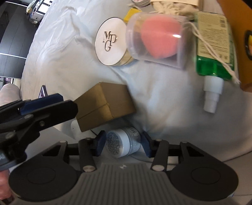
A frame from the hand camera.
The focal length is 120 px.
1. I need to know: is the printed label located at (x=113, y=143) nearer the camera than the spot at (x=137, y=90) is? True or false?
True
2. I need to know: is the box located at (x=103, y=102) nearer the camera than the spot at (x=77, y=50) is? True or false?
True
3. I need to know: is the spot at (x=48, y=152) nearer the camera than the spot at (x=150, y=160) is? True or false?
True
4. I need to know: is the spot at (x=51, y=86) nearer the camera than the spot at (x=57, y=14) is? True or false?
True
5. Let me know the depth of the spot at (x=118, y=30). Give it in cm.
I'd estimate 13.2cm.
